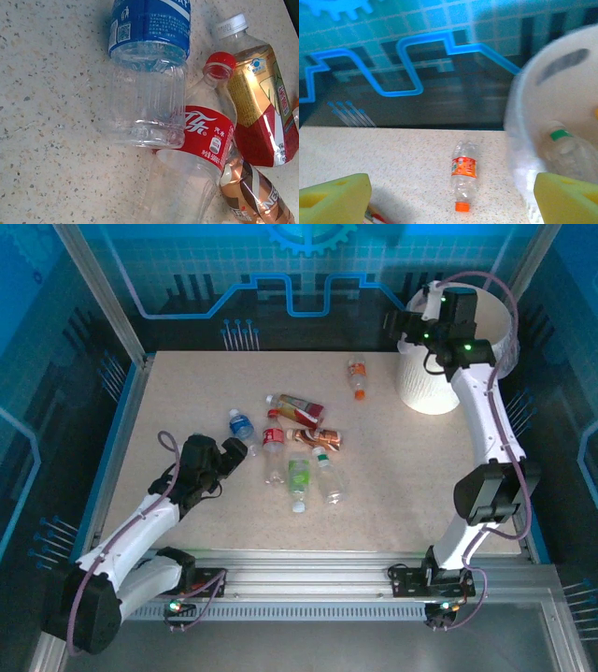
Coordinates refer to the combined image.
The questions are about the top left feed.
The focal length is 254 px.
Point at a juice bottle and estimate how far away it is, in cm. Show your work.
Position in the image: (260, 98)
Opposite edges: (233, 16), (275, 166)
Apparent size = sqrt((275 - 233)^2 + (166 - 16)^2) = 156 px
True size ≈ 17.8 cm
Distance from the camera = focal length * true size / apparent size = 254 * 17.8 / 156 = 29.0 cm
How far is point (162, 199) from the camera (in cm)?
22.5
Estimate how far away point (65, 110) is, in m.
0.193
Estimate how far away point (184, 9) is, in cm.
18.3
